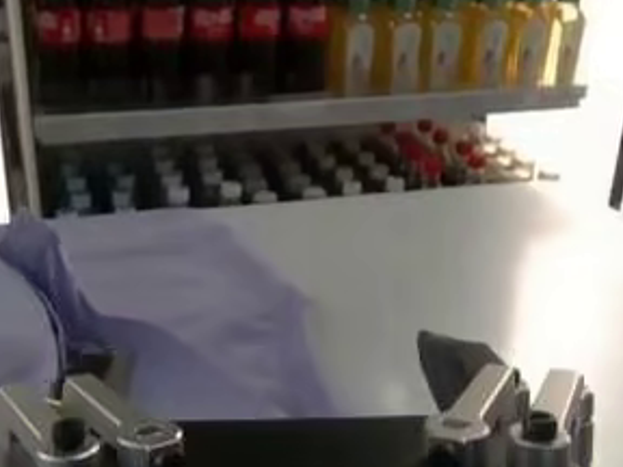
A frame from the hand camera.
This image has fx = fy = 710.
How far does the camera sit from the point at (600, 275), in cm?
45.4 centimetres.
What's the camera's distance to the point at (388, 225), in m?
0.505 metres.
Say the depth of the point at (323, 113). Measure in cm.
106.4 centimetres.
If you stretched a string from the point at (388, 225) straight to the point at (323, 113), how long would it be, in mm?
587 millimetres.
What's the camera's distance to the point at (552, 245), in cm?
49.0 centimetres.
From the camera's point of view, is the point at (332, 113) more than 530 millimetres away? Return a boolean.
True
